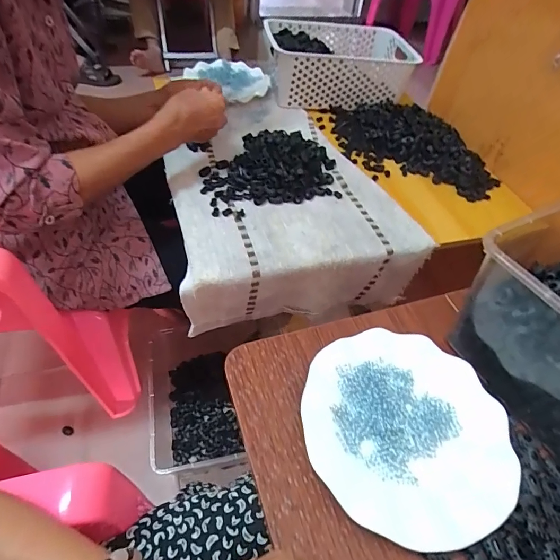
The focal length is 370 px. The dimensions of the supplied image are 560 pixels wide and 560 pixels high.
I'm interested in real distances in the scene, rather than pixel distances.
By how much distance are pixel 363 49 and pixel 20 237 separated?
2.669 feet

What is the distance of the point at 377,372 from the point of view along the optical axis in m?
0.372

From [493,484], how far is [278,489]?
0.179 metres

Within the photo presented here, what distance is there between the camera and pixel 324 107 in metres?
0.790

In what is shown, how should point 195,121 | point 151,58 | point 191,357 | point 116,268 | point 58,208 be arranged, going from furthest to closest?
point 151,58 → point 191,357 → point 116,268 → point 195,121 → point 58,208

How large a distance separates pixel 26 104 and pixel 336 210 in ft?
1.433

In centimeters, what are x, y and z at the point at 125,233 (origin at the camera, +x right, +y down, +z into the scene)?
(-24.8, -7.5, 60.0)

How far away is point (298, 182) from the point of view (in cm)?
60.1

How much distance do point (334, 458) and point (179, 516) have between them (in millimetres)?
184

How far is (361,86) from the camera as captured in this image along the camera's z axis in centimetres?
77.2

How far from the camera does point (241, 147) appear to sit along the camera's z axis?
663 mm

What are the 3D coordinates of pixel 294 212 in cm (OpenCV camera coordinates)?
(2.2, -10.4, 57.8)

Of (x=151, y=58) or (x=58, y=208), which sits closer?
(x=58, y=208)

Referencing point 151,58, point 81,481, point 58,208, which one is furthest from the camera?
point 151,58

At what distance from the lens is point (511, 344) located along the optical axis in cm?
35.9

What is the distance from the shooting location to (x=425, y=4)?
2279 mm

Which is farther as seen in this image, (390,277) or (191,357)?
(191,357)

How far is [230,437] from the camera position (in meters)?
0.808

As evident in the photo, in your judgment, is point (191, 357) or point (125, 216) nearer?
point (125, 216)

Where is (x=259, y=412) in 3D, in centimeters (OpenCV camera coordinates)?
(-2.0, 12.6, 35.7)

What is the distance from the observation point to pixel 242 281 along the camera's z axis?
49.2 cm

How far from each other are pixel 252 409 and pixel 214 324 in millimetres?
223

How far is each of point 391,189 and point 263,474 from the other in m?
0.526
